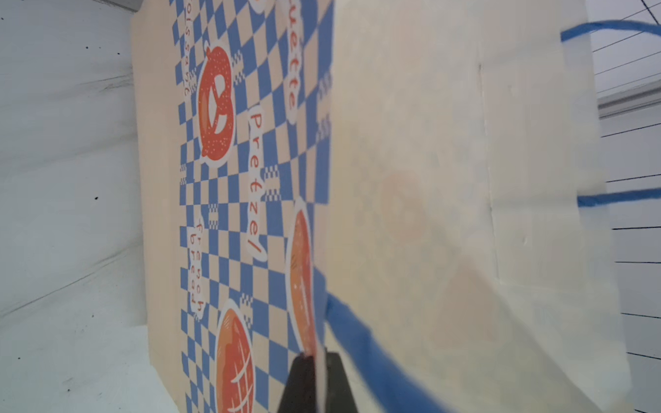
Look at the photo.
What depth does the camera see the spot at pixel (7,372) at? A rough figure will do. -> approximately 24 centimetres
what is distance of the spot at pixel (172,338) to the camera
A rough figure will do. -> approximately 23 centimetres
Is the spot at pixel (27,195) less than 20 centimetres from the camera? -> no
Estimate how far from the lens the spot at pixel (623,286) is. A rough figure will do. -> approximately 63 centimetres
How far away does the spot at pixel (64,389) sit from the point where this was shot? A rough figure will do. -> approximately 26 centimetres
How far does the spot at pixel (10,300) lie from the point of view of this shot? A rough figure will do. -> approximately 24 centimetres
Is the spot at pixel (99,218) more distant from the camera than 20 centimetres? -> yes
